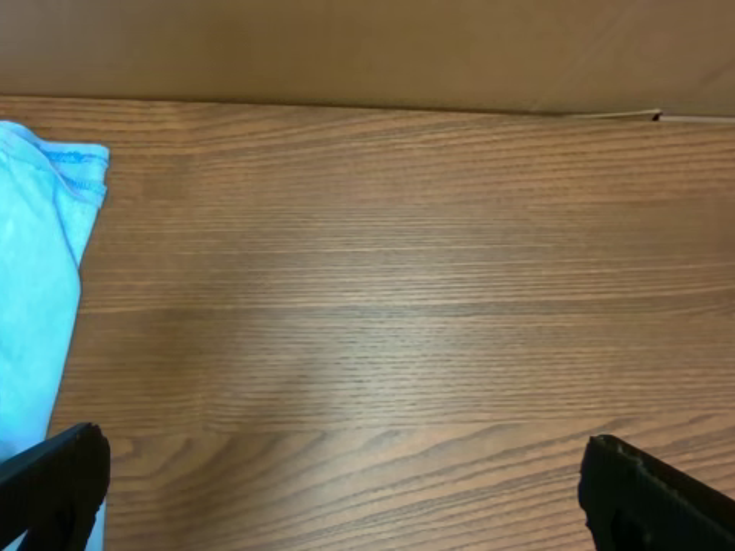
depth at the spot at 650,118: 45 centimeters.
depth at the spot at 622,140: 44 centimeters.
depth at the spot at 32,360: 33 centimeters.
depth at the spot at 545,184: 42 centimeters.
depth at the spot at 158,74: 35 centimeters.
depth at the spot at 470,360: 38 centimeters.
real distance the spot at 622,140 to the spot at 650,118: 4 centimeters.
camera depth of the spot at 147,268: 36 centimeters.
